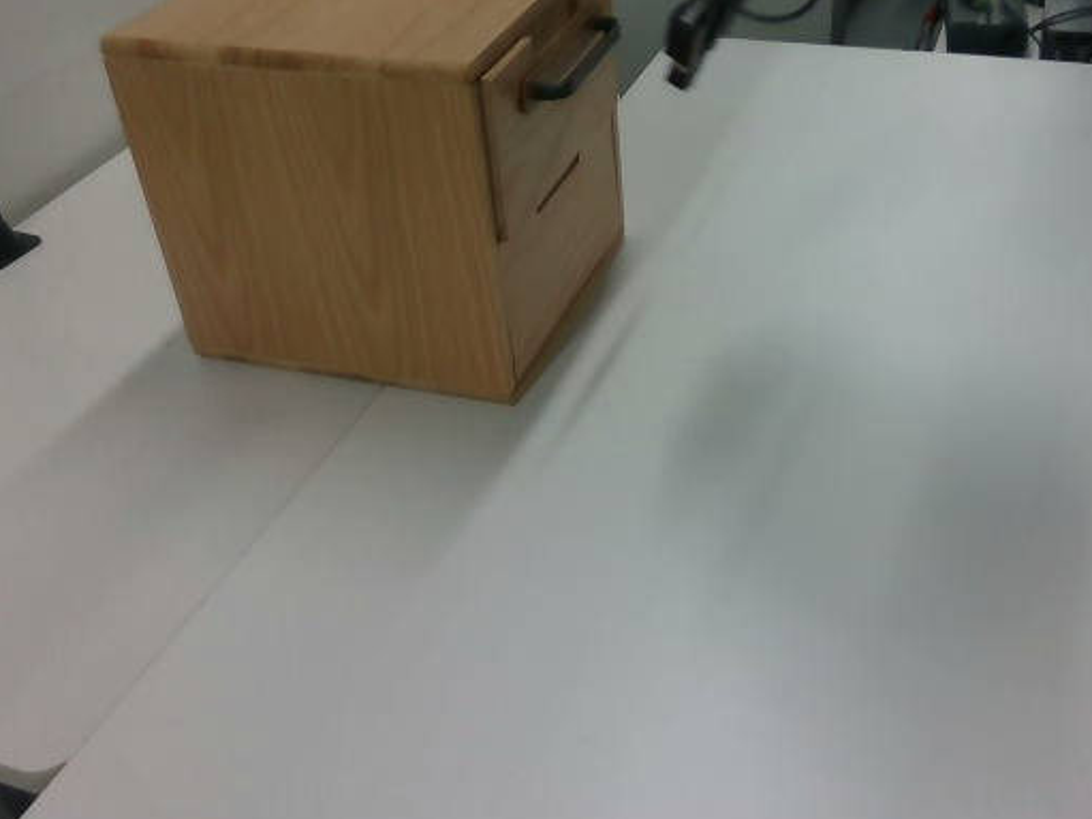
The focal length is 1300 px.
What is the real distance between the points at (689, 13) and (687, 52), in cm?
5.0
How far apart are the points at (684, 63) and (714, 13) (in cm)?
6.0
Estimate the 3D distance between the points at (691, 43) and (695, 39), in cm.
0.8
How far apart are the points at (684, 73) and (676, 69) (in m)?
0.01
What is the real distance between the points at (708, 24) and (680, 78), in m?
0.06
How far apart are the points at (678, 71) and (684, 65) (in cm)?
0.9
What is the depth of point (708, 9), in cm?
106.4
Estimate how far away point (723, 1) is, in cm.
107.2
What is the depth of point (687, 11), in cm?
105.1
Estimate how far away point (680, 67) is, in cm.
112.8
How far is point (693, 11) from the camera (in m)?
1.05
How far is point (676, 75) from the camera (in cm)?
113.7
